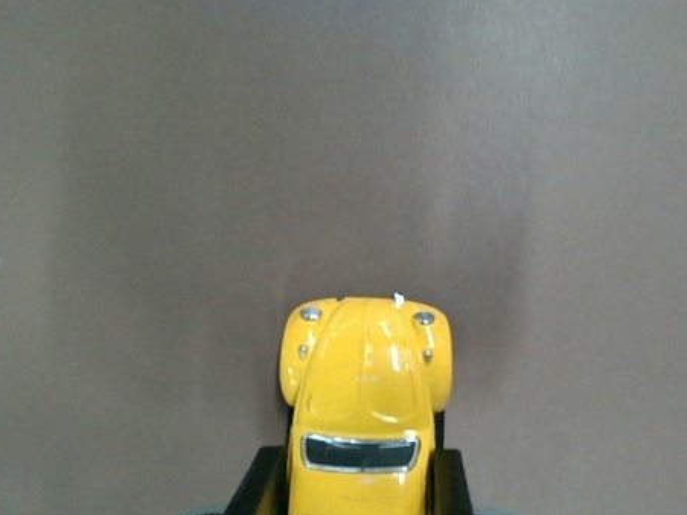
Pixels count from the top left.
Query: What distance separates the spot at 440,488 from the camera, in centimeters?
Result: 13.3
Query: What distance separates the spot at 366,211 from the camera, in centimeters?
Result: 17.7
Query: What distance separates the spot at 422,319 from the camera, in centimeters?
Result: 15.8
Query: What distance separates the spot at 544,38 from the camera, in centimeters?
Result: 17.4
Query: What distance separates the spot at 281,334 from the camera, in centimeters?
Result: 17.9
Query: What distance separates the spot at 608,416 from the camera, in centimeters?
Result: 17.2
